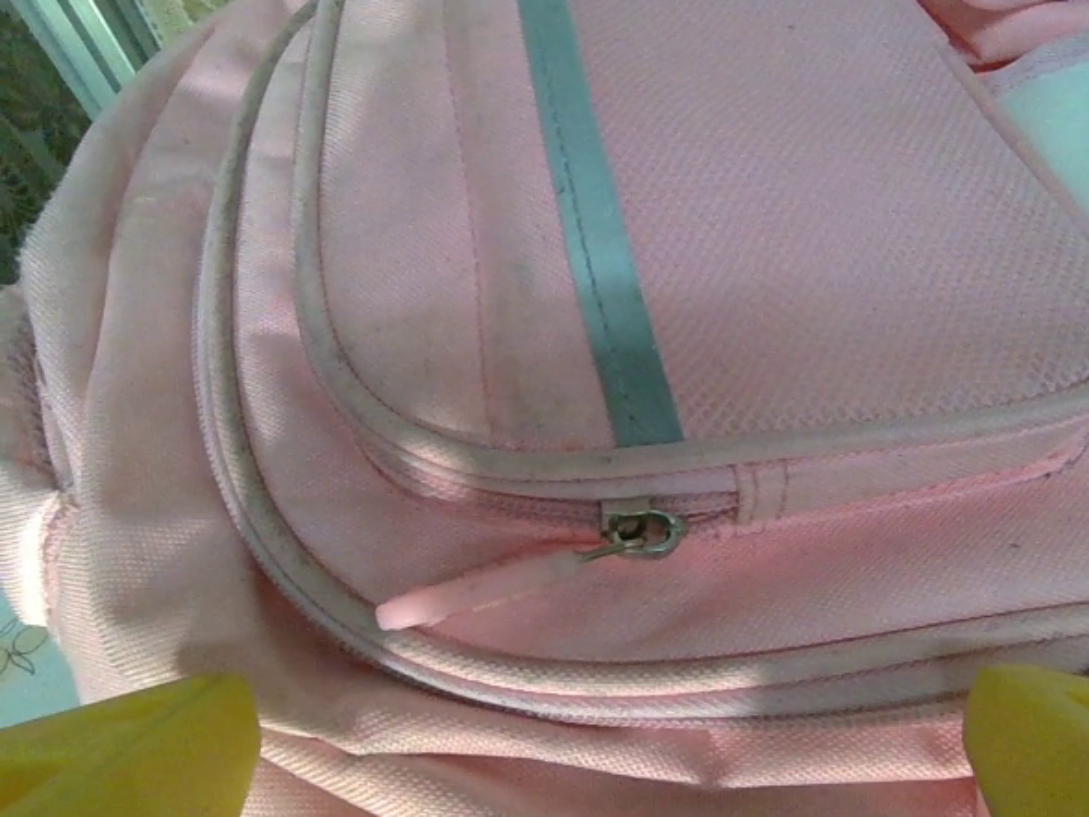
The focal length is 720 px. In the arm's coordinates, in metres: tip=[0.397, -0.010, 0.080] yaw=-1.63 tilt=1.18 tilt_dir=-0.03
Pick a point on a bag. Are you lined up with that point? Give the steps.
Bag: at (605, 392)
Where the gripper would land if lowered vertically: (619, 735)
Offset right in the picture ≈ 0.002 m
Offset up in the picture ≈ 0.042 m
Picture right, in the arm's axes = (cos(yaw), sin(yaw)) = (cos(-1.63), sin(-1.63)) = (-0.059, -0.998)
Picture up, in the arm's axes = (-sin(yaw), cos(yaw)) = (0.998, -0.059)
Move = offset right * picture right + offset up * picture up = 0.002 * (-0.059, -0.998) + 0.042 * (0.998, -0.059) = (0.042, -0.004) m
New position = tip + move = (0.397, -0.010) + (0.042, -0.004) = (0.439, -0.014) m
Length of the move = sqrt(0.042^2 + (-0.004)^2) = 0.042 m
Lined up (within 0.02 m)? 0.042 >= 0.02, so no
